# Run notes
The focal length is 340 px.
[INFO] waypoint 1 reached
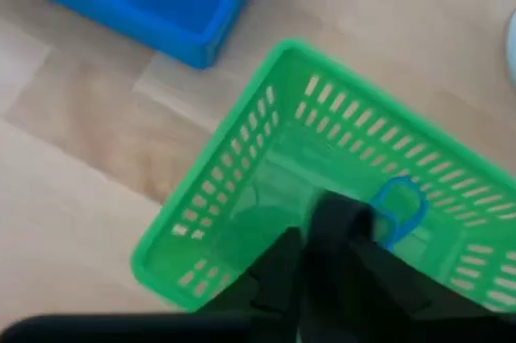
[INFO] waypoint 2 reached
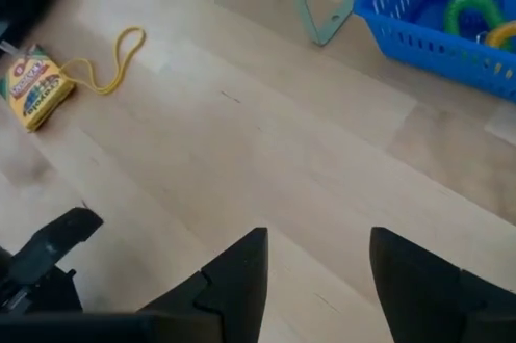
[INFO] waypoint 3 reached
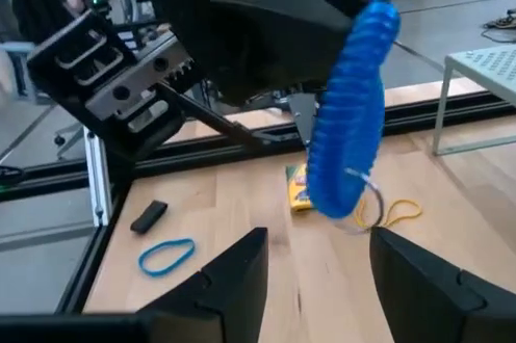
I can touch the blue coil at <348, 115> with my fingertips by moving 4 millimetres right, 42 millimetres up and 9 millimetres back.
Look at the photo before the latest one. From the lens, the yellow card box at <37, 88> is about 378 millimetres away.
